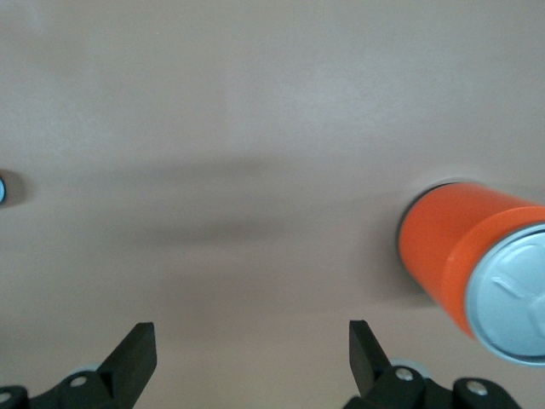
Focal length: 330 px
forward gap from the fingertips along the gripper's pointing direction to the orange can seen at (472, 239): 0.199 m.
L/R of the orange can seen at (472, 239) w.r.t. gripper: Right.
